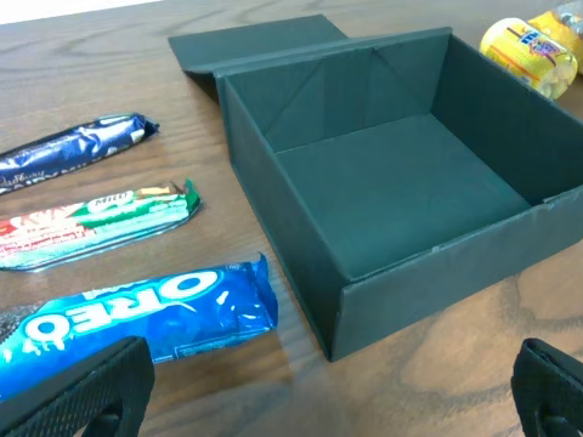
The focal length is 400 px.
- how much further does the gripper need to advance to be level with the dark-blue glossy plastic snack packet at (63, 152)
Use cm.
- Around 21.0cm.
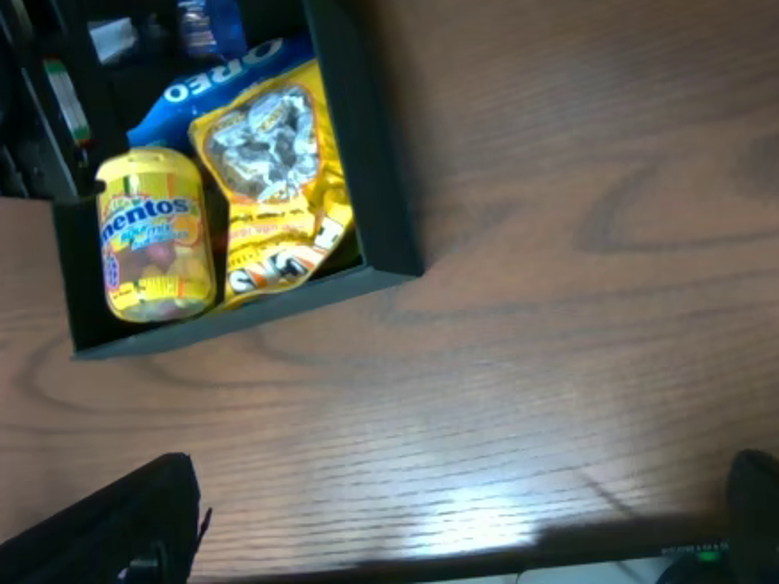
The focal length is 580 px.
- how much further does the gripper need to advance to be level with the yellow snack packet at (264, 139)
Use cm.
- Around 26.5cm.
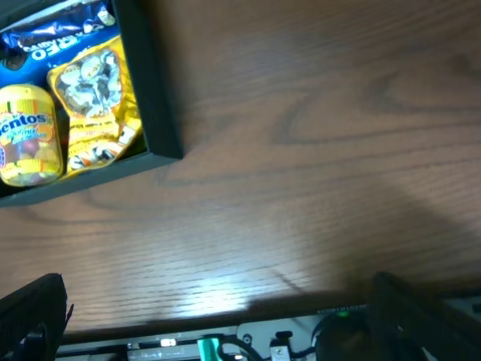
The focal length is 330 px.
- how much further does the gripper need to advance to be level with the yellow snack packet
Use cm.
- Around 26.1cm.
